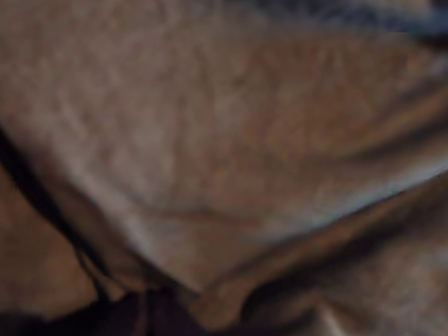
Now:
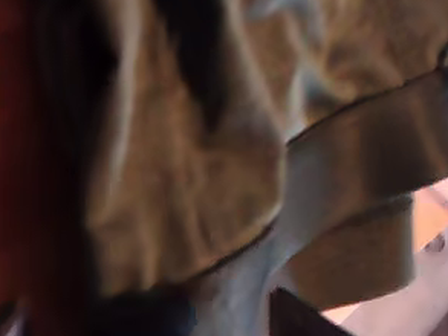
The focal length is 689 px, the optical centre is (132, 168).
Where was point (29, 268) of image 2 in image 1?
out of view
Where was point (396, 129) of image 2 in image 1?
out of view
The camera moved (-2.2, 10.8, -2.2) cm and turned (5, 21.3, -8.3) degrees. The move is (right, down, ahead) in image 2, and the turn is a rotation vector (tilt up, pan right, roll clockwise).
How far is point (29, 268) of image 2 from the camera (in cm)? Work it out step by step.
Match in image 1: out of view, so can't triangulate
Depth: about 16.2 cm
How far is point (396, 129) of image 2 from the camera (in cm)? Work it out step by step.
Match in image 1: out of view, so can't triangulate
Depth: about 23.1 cm
